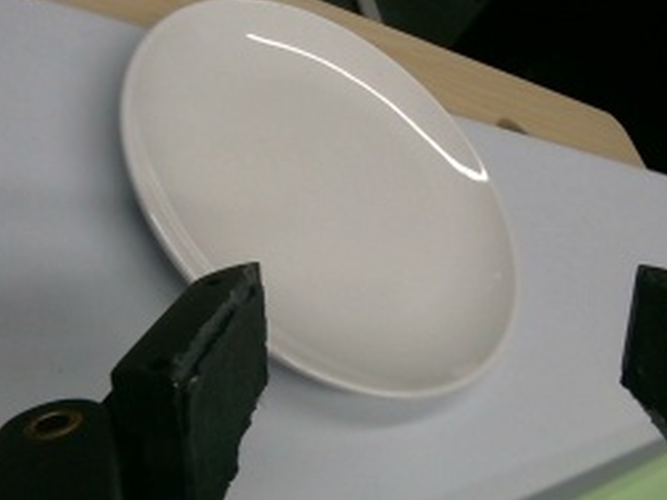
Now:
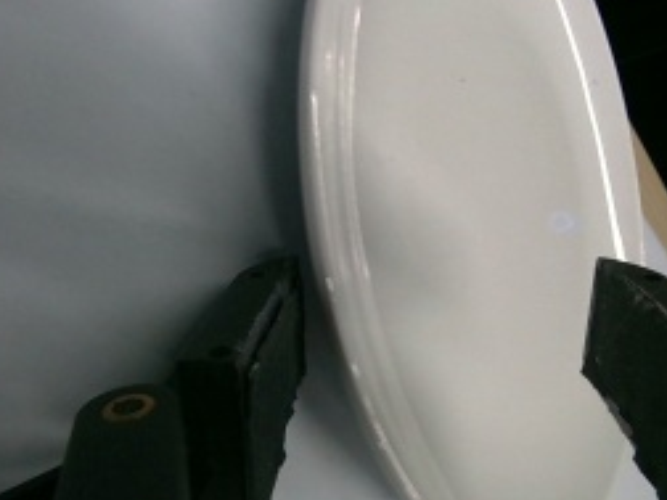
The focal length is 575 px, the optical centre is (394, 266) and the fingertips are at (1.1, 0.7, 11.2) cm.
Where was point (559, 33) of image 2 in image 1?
[315, 64]
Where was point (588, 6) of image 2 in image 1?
[329, 30]
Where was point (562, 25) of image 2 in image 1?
[311, 59]
